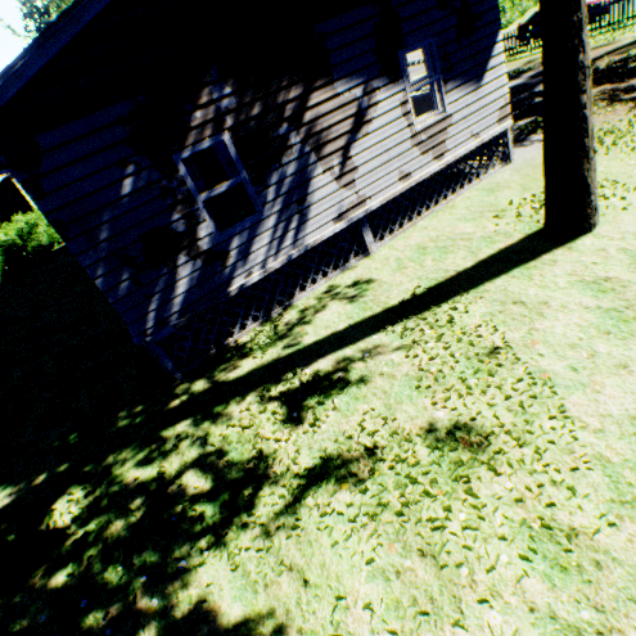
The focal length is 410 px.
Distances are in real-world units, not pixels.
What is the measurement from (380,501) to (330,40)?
7.70 m

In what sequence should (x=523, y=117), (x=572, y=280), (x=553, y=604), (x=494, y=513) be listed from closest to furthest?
(x=553, y=604) < (x=494, y=513) < (x=572, y=280) < (x=523, y=117)

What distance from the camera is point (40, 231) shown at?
2493 centimetres

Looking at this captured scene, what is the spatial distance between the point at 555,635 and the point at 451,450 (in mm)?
1829

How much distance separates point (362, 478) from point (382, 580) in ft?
3.61

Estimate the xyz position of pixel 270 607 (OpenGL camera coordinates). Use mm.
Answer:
(-451, -2818, -4058)

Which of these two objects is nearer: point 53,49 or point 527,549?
point 527,549

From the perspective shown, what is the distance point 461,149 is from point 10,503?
11.4 metres

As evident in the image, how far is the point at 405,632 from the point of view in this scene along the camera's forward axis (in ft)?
11.3

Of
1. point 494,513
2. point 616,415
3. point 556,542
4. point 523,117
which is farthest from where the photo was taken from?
point 523,117

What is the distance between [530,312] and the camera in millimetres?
5951

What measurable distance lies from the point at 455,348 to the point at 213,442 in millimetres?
3866

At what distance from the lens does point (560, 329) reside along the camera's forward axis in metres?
5.47

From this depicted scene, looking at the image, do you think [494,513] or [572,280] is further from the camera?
[572,280]

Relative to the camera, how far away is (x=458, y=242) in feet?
27.6

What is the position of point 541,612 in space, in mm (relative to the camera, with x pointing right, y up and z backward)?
(1786, -2341, -3203)

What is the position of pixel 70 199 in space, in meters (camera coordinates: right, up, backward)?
(-3.70, 1.78, -6.36)

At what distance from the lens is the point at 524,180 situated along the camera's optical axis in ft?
31.6

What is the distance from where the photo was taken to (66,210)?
6372mm

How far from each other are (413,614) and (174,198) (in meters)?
6.61

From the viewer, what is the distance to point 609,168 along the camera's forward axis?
8561 millimetres

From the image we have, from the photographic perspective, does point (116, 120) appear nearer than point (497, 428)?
No

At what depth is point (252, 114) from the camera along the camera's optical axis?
723cm
